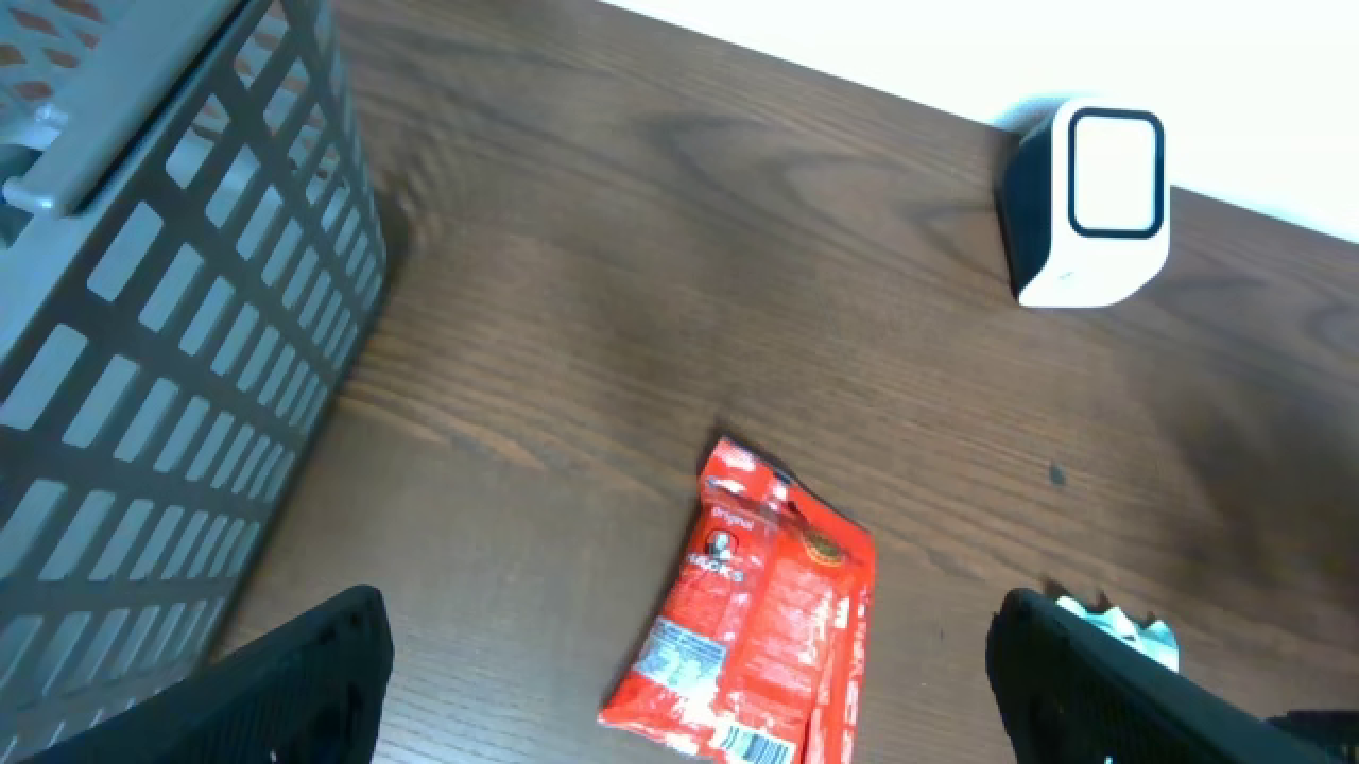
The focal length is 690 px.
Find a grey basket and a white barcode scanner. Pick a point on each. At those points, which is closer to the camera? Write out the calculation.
Grey basket: pixel (196, 253), depth ~ 20.8 cm
White barcode scanner: pixel (1084, 198), depth ~ 44.5 cm
Compare the depths: 20.8 < 44.5
Closer: grey basket
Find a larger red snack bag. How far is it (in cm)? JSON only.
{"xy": [744, 682], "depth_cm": 36.3}
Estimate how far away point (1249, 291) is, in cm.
53.9
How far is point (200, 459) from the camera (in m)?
0.248
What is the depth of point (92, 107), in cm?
15.5
